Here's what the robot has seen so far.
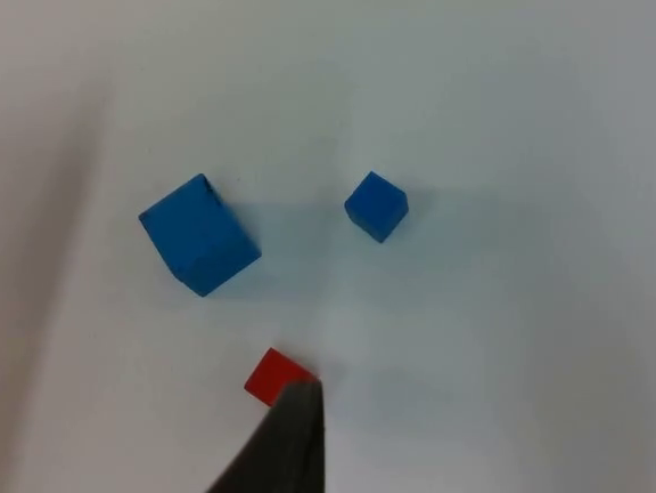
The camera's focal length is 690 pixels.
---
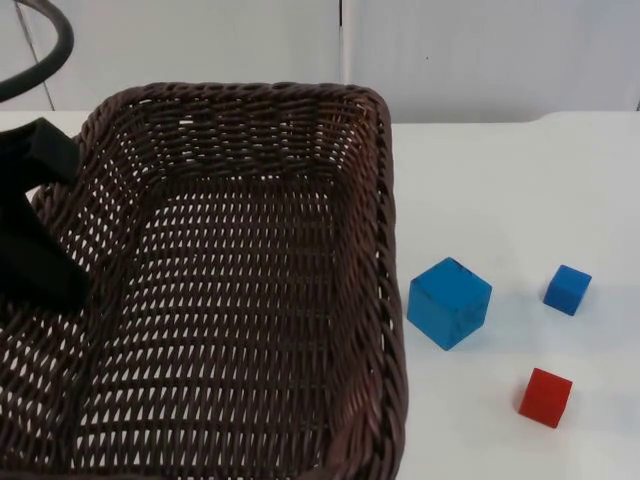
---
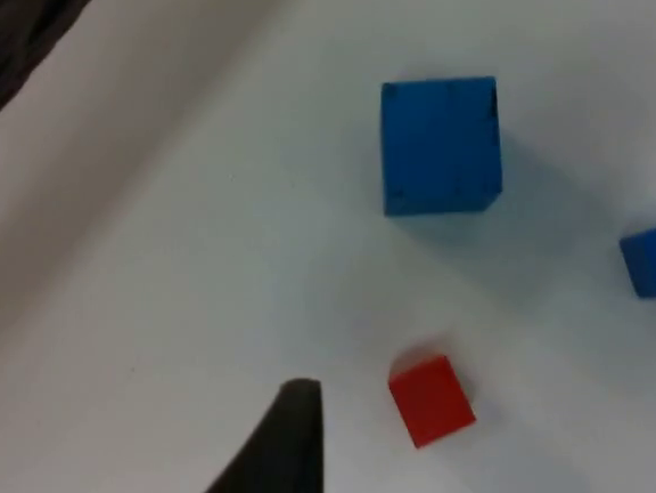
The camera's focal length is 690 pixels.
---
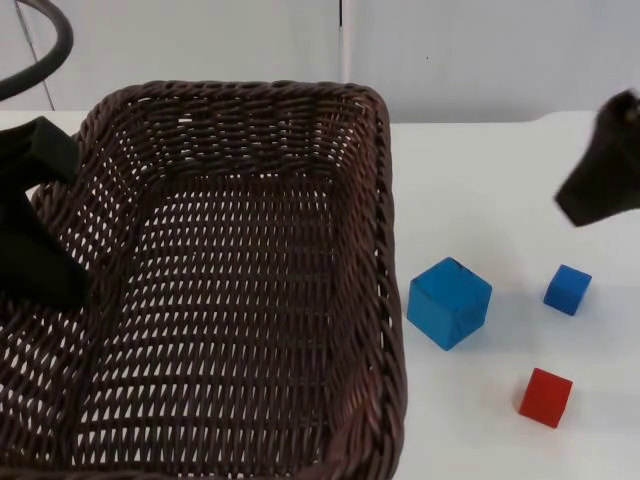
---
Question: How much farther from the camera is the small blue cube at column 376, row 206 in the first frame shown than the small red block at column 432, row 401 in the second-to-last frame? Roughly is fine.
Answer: 0.14 meters

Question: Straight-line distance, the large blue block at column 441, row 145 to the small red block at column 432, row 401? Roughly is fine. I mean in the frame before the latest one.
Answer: 0.11 meters

